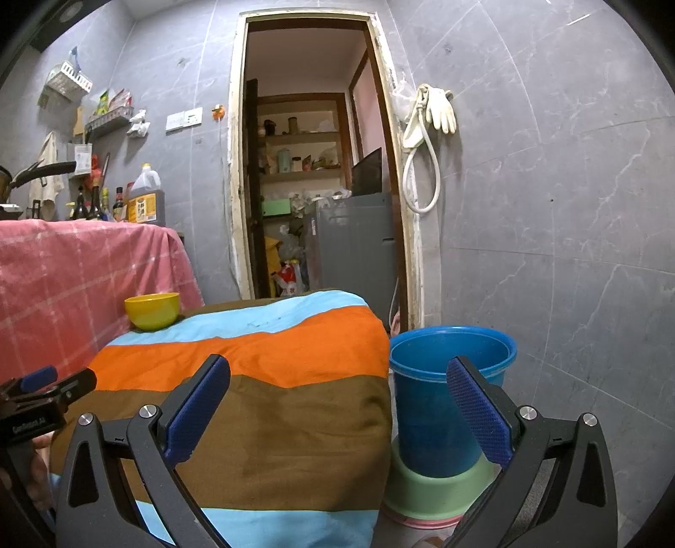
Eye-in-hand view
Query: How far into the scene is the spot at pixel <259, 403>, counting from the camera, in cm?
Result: Around 22.5 cm.
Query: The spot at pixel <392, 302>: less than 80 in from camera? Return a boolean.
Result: true
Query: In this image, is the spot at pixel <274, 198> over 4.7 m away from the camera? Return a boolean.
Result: false
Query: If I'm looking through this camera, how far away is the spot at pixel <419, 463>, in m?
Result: Looks like 0.422 m.
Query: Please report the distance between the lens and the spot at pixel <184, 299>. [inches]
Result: I'd estimate 30.7 in.
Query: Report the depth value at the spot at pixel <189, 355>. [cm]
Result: Estimated at 30.7 cm.
